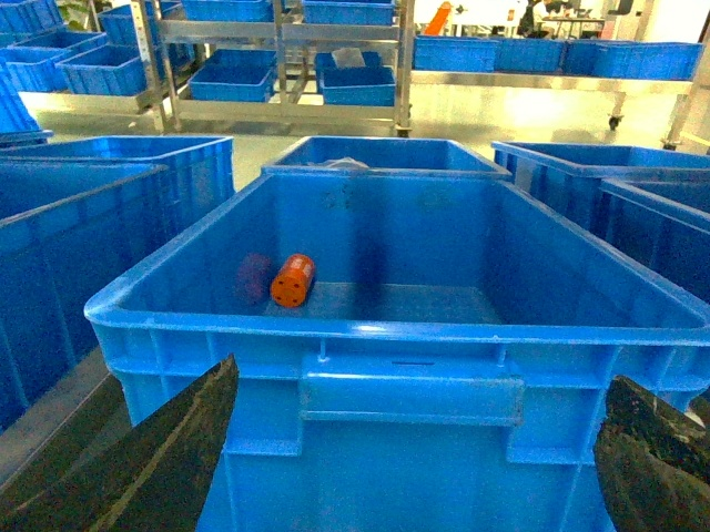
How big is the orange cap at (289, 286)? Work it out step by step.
Physical span ≈ 7.6 cm
Opposite edges: (282, 306), (303, 254)
Apparent span = √((303 - 282)² + (306 - 254)²) = 56 px
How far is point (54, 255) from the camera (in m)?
0.400
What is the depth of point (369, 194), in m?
0.596
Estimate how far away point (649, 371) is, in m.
0.213
